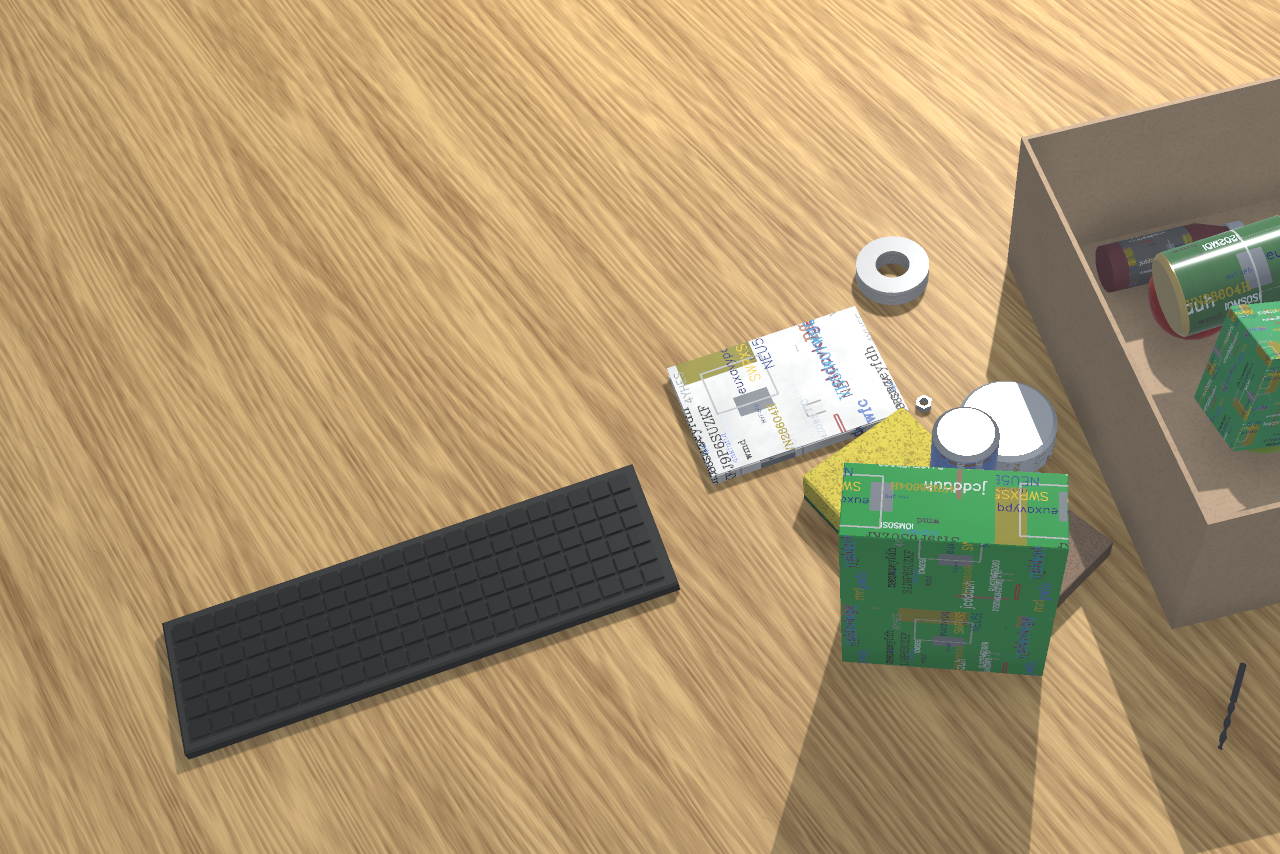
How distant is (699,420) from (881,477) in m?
0.312

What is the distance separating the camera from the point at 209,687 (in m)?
1.373

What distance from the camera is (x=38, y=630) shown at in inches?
56.85

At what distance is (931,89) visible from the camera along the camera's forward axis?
1678 millimetres

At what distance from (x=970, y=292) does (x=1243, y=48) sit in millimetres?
420

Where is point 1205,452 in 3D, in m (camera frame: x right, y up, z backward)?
(0.487, -0.022, -1.403)

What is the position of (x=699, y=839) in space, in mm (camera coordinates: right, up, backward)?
(46, -322, -1269)

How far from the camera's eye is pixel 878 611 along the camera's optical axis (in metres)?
1.254

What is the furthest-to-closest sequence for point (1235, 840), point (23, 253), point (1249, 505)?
point (23, 253) > point (1249, 505) > point (1235, 840)

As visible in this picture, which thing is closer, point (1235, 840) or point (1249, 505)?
point (1235, 840)

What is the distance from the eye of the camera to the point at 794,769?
1292mm

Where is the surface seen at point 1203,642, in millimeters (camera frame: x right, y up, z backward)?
(454, -173, -1311)

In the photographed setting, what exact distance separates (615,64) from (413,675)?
732 millimetres

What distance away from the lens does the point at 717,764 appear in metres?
1.301

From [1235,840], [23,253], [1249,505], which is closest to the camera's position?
[1235,840]

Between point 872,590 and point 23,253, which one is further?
point 23,253

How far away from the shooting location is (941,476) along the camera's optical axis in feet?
3.874

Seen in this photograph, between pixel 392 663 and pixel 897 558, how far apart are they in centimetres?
44.8

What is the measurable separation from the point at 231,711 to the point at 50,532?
0.282 meters

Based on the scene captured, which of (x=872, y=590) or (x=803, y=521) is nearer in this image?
(x=872, y=590)

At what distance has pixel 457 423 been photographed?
151.5 cm

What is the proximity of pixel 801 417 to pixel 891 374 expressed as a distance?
0.099m

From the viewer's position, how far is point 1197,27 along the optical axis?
66.25 inches
